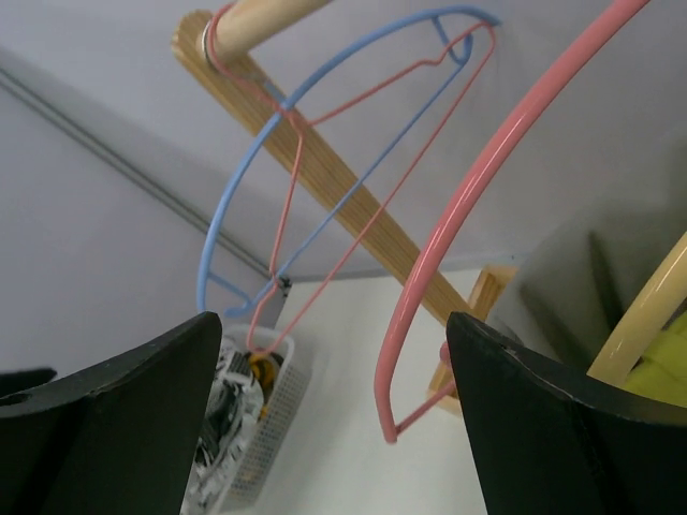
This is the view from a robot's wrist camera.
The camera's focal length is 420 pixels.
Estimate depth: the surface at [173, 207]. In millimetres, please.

I'd say 944mm.

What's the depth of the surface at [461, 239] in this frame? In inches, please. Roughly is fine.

Maybe 30in.

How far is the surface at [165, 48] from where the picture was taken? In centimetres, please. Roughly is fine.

Looks like 58cm.

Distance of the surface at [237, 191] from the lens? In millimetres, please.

Roughly 846mm from the viewpoint.

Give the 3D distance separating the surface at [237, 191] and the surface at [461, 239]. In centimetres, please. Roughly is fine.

The distance is about 44cm.

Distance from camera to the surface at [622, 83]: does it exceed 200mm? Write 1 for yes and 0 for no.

1

